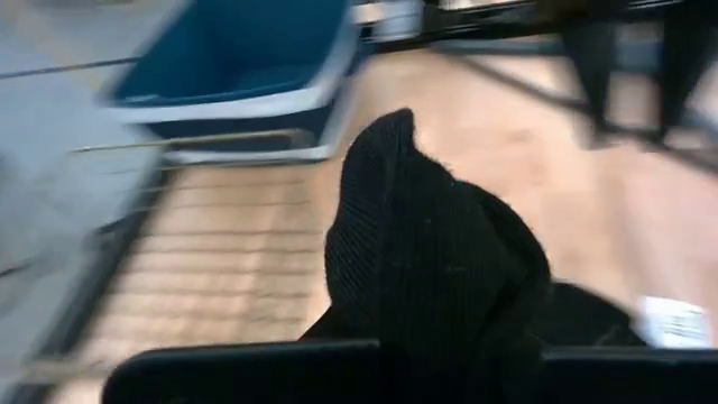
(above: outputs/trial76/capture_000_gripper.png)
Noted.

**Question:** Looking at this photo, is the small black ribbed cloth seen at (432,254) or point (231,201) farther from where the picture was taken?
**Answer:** point (231,201)

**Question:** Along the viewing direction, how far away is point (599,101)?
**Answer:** 17.0 centimetres

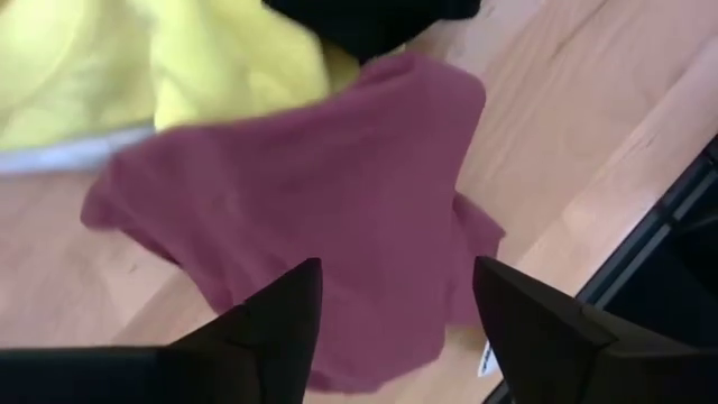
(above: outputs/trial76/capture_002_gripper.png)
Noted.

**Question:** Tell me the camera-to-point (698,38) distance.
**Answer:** 22.3 centimetres

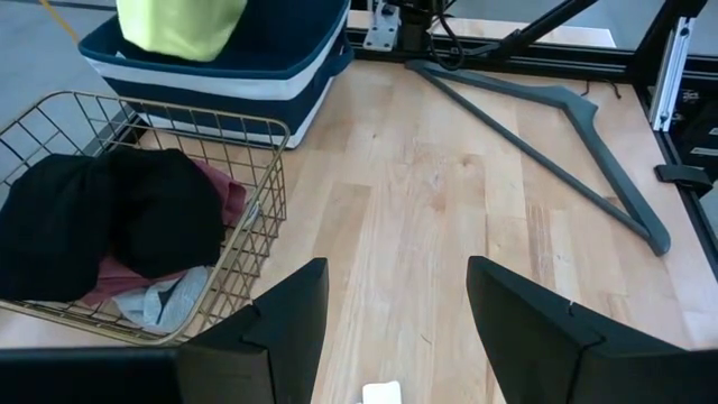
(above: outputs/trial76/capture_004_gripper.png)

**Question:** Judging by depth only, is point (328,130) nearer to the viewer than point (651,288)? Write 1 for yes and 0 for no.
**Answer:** 0

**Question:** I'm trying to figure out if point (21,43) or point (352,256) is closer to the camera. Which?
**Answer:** point (352,256)

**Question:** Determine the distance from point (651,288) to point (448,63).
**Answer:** 43.0 centimetres

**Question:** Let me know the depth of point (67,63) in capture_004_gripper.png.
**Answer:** 224.7 centimetres

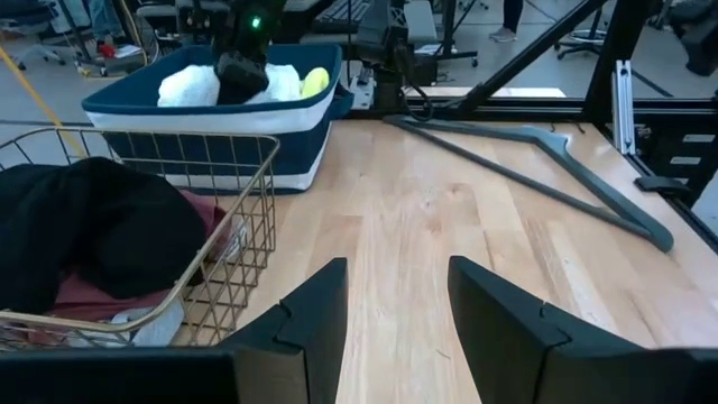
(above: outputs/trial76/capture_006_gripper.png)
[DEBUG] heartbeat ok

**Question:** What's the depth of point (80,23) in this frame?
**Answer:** 421.1 centimetres

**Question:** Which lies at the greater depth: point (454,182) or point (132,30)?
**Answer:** point (132,30)

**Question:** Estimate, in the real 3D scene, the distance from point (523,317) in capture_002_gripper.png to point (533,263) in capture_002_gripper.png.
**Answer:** 15.6 centimetres

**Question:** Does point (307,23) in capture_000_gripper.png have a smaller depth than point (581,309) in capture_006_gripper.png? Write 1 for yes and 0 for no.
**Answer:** 0

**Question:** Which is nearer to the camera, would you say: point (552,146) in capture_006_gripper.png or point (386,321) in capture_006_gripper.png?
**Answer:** point (386,321) in capture_006_gripper.png

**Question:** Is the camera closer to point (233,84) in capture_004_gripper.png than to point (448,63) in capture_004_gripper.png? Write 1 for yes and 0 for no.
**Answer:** 1

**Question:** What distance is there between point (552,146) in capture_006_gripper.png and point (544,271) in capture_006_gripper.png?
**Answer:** 26.3 centimetres

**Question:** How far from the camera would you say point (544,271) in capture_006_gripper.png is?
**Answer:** 36.1 centimetres

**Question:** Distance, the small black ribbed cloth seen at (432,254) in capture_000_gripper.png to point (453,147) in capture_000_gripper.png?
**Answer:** 38.9 centimetres

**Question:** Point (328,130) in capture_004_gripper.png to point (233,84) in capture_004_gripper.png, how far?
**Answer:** 15.8 centimetres

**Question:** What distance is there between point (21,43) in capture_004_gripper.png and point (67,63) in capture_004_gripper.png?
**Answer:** 49.0 centimetres

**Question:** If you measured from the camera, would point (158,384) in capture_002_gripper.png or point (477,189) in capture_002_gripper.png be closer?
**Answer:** point (158,384) in capture_002_gripper.png

